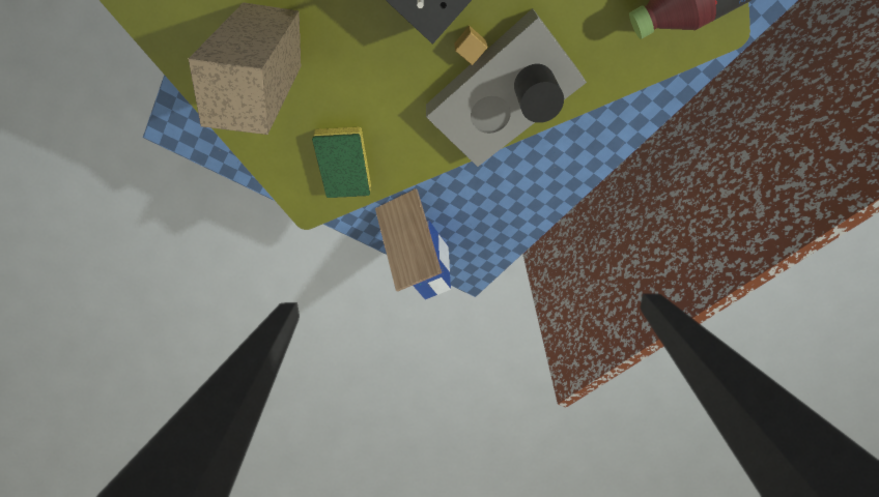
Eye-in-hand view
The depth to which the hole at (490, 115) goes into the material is 0.6cm.
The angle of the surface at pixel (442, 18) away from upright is 90°.
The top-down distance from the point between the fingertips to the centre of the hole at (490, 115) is 16.1cm.
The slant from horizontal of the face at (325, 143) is 1°.
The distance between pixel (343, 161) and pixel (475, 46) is 21.6cm.
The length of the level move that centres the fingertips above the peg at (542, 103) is 15.6cm.
